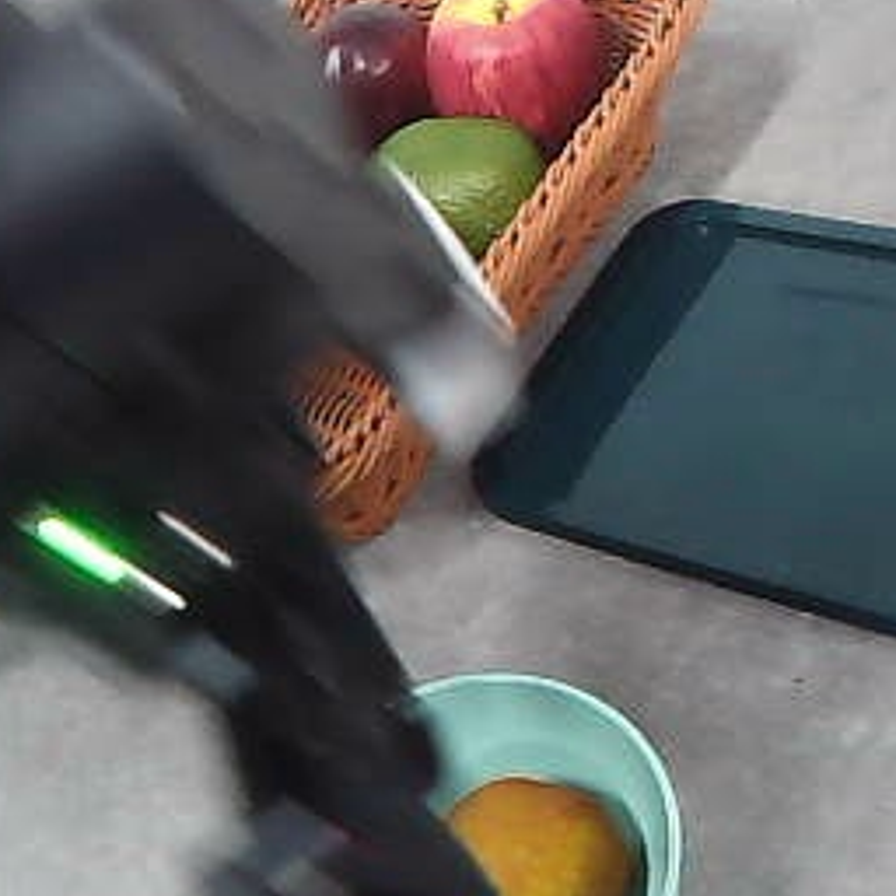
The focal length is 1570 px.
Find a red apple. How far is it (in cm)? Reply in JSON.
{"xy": [512, 33], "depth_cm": 60.2}
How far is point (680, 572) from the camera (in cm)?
52.3
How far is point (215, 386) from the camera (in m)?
0.279
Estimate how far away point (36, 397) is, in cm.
27.0
